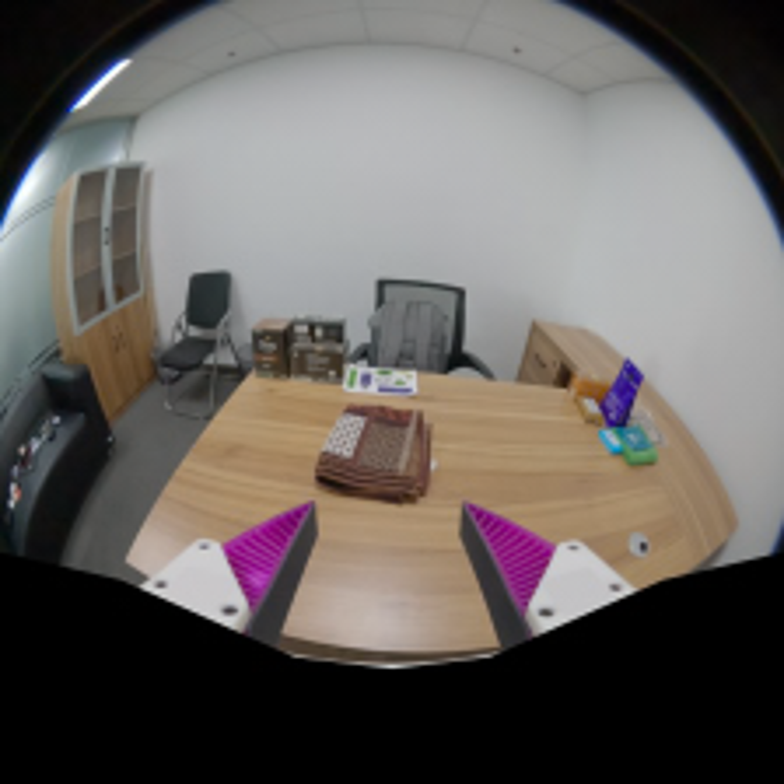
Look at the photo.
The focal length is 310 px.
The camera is 42.5 cm above the table.
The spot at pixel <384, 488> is 2.5 cm above the table.
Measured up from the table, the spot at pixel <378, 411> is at 5.7 cm.
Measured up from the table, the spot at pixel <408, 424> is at 4.5 cm.
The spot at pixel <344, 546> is 0.0 cm above the table.
